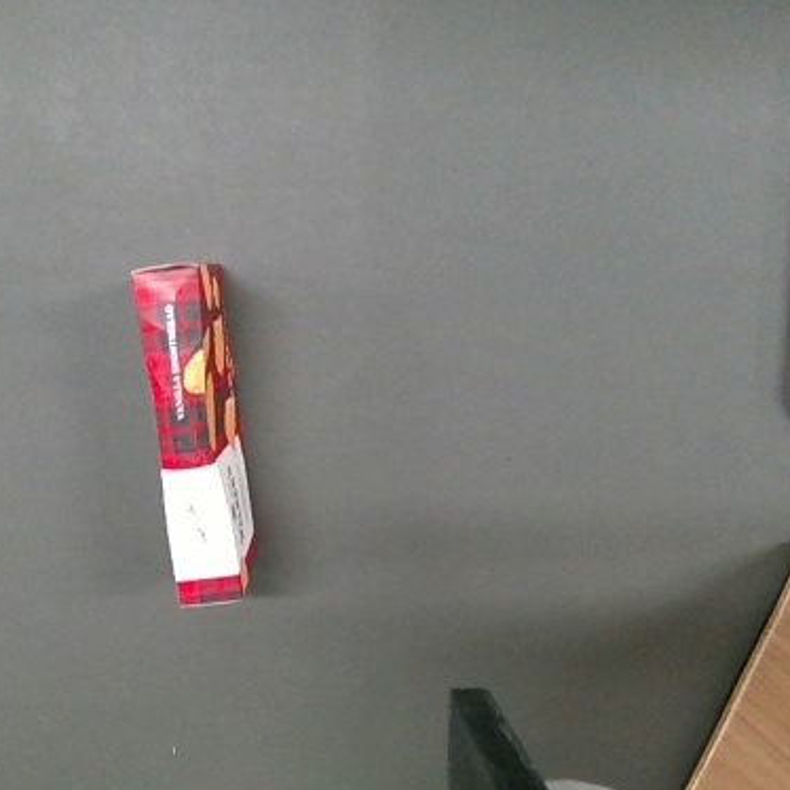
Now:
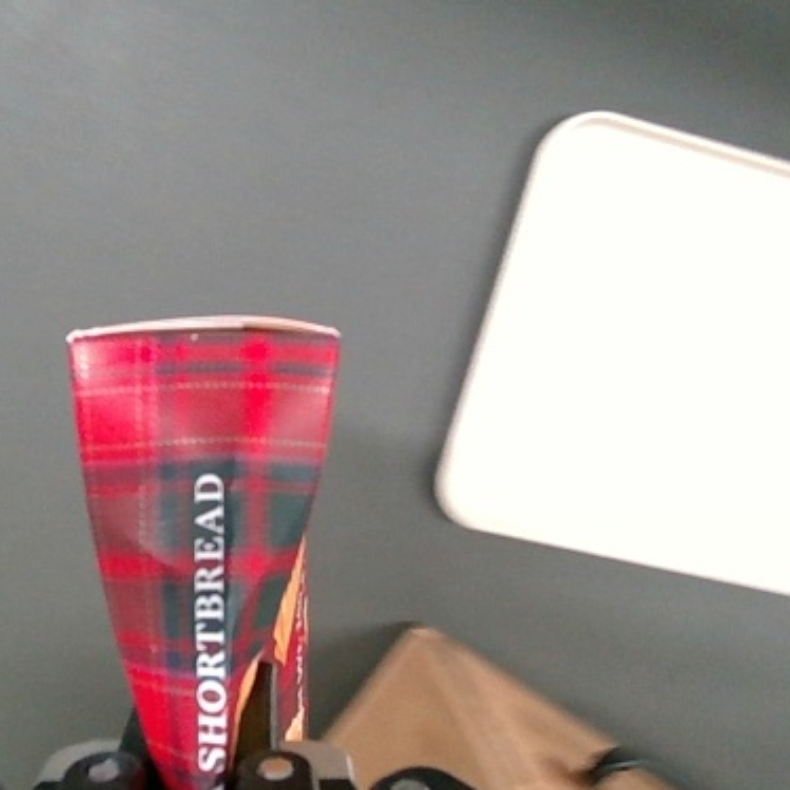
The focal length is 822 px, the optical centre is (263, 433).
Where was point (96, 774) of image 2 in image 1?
on the gripper
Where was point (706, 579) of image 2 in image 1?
out of view
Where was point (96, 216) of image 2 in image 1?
[446, 247]
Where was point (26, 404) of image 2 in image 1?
[417, 419]
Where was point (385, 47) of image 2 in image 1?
[662, 37]
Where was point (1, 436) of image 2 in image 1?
[400, 452]
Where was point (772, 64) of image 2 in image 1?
out of view
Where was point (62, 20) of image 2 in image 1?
[390, 98]
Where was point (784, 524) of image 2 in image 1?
out of view
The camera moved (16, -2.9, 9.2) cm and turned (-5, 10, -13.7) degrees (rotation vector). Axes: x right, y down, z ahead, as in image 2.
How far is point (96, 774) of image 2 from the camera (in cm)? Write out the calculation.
Same point in image 1: it moves with the camera, so can't triangulate
Depth ≈ 11.6 cm
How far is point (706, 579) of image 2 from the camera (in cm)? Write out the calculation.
Same point in image 1: out of view, so can't triangulate
Depth ≈ 57.4 cm
